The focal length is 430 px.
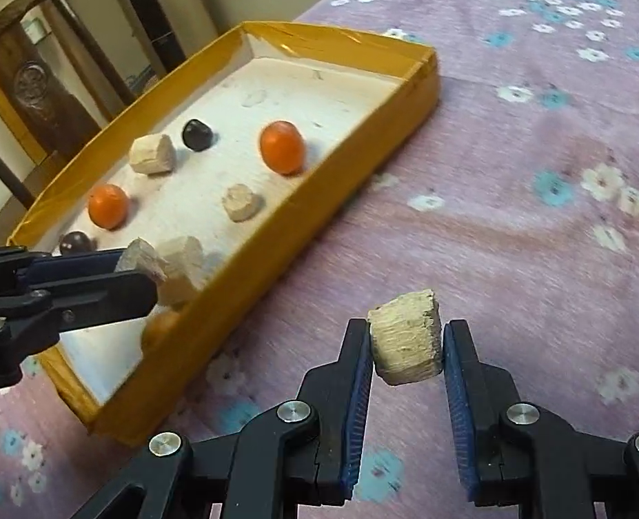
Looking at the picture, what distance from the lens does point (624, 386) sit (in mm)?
136

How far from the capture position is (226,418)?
19.8 centimetres

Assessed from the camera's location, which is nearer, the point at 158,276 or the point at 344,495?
the point at 344,495

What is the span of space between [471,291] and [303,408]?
0.434 feet

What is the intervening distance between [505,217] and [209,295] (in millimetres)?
155

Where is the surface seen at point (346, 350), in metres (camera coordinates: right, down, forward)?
(0.006, 0.023, 0.105)

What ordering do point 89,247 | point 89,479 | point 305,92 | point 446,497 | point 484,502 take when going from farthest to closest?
point 305,92 → point 89,247 → point 89,479 → point 446,497 → point 484,502

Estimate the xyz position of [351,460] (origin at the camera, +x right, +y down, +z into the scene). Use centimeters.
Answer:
(0.5, 3.8, 7.5)

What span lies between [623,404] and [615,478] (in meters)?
0.106

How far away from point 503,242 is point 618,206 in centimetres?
6.8

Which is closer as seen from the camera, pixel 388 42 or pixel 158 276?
pixel 158 276

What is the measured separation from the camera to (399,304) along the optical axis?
119mm

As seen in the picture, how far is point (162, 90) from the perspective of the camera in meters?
0.356

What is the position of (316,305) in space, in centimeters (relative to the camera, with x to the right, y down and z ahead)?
(-0.2, 2.4, 21.7)

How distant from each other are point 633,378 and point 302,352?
0.153 metres

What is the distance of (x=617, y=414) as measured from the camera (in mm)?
131

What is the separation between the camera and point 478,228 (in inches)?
8.20

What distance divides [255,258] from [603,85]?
0.863 feet

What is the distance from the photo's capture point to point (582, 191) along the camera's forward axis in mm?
195

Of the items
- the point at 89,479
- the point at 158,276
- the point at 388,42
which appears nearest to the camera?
the point at 158,276

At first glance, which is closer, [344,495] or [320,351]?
[344,495]

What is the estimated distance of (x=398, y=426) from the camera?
0.168 m

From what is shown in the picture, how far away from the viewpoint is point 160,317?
21.4cm
